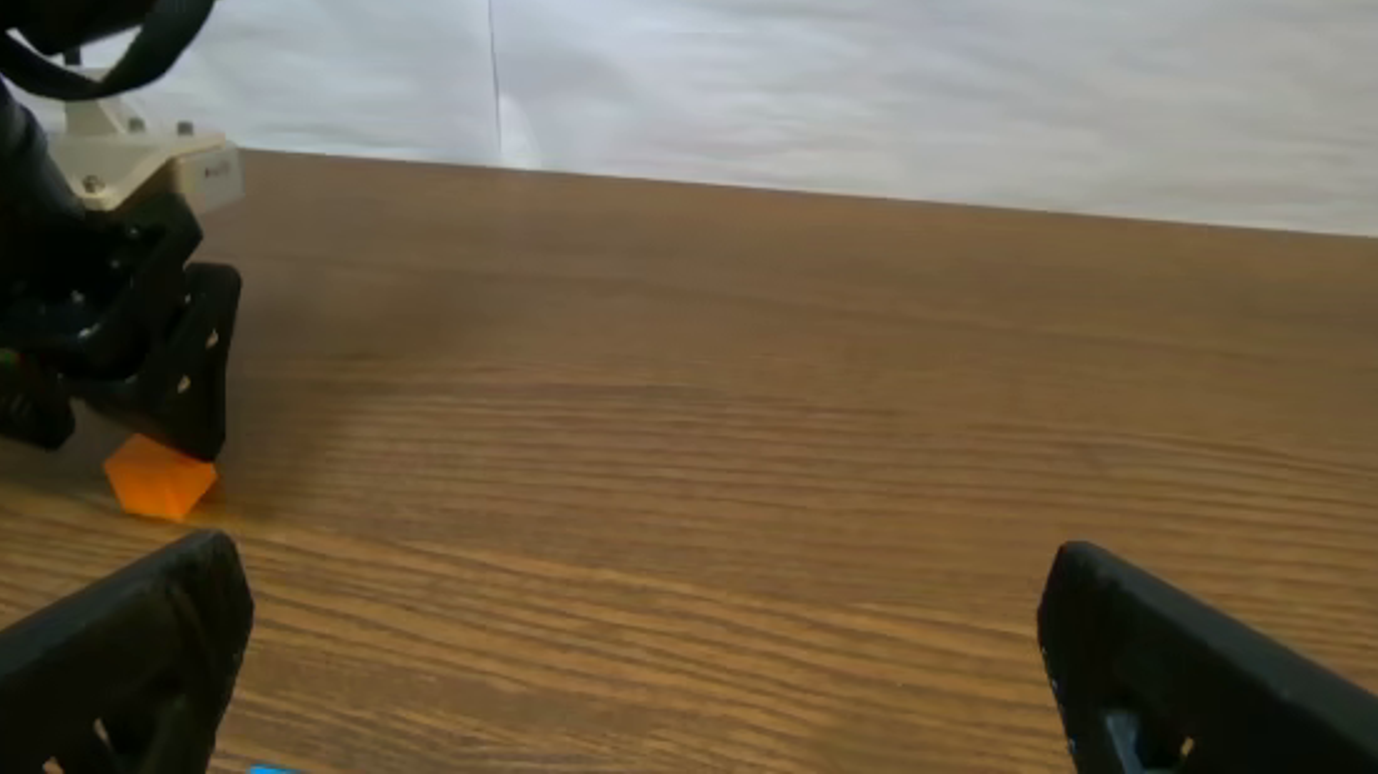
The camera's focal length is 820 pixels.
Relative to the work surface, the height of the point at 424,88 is 6.2cm.
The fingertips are 17.4cm off the work surface.
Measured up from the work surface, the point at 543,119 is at 4.3cm.
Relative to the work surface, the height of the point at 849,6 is 13.8cm.
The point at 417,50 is 9.1cm above the work surface.
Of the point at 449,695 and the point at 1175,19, the point at 449,695 is lower.
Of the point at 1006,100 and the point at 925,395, the point at 1006,100 is higher.
